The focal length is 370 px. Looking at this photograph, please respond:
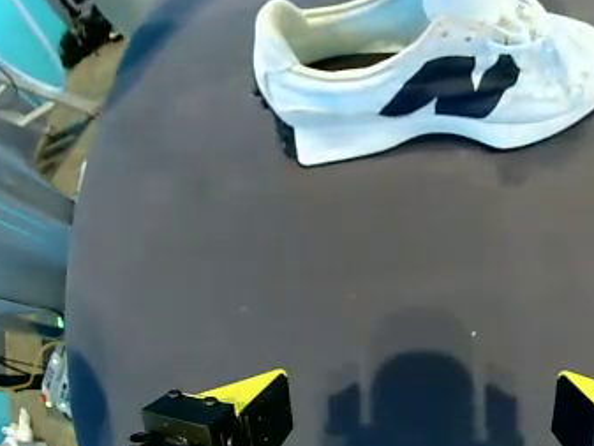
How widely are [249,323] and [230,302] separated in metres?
0.024

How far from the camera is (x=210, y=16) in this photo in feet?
1.378

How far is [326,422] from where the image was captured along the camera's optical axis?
0.757 ft

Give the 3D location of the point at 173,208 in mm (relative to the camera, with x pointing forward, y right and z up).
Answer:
(328, -115, 13)

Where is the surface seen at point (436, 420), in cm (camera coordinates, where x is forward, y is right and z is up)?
(20.7, 8.4, -13.1)

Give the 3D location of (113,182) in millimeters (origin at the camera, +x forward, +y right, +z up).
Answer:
(371, -205, 44)

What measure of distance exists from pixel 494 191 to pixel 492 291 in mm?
75

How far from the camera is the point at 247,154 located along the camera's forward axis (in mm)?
320

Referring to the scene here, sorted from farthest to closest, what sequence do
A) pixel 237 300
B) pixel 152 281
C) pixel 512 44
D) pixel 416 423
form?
1. pixel 152 281
2. pixel 237 300
3. pixel 416 423
4. pixel 512 44

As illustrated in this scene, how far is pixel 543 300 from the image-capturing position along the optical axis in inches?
8.10

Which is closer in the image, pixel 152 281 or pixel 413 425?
pixel 413 425

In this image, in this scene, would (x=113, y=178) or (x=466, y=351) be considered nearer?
(x=466, y=351)

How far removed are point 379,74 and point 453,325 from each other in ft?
0.551

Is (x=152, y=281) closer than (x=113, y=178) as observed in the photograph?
Yes

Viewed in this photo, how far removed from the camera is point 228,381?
263 millimetres

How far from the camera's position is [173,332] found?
0.954 ft

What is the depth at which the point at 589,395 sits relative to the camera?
0.217 feet

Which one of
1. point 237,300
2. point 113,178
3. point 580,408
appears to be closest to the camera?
point 580,408

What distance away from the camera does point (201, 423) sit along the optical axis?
0.074m

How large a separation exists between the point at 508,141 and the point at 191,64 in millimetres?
345

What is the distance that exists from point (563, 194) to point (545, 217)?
26mm

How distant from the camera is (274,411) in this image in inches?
4.09

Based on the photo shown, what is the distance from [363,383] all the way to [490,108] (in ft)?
0.686
